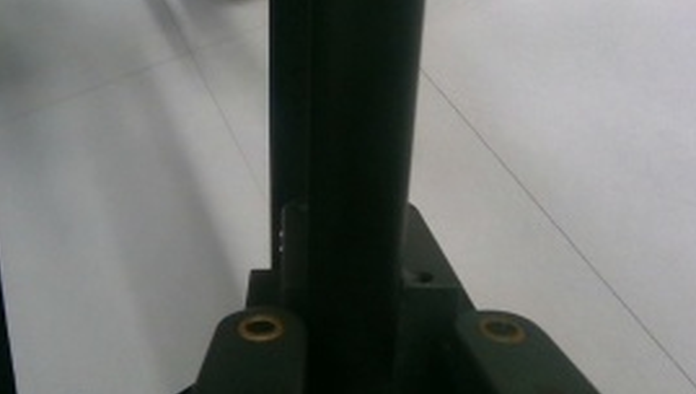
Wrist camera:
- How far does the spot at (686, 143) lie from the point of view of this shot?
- 0.239 m.
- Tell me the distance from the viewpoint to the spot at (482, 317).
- 0.079 m.
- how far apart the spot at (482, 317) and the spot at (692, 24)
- 0.263 m.
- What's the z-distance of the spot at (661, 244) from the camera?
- 0.213 m.
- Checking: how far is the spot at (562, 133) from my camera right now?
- 0.244 m.
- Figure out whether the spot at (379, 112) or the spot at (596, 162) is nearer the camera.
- The spot at (379, 112).
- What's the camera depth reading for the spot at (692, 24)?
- 0.279 m.
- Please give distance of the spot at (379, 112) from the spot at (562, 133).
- 0.199 m.
